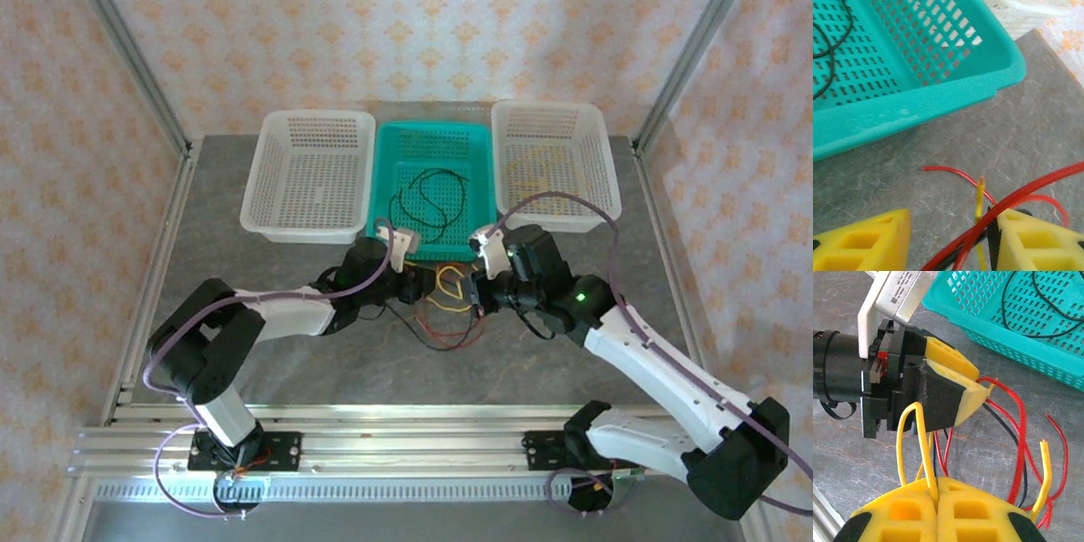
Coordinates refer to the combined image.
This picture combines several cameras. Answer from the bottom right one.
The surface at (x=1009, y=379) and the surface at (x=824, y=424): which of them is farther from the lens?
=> The surface at (x=824, y=424).
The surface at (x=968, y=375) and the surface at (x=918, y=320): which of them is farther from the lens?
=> The surface at (x=918, y=320).
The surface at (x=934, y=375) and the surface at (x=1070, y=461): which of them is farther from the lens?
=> The surface at (x=1070, y=461).
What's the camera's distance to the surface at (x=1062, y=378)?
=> About 26.0 centimeters.
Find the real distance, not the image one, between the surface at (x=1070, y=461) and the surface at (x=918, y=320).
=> About 31.5 centimeters.
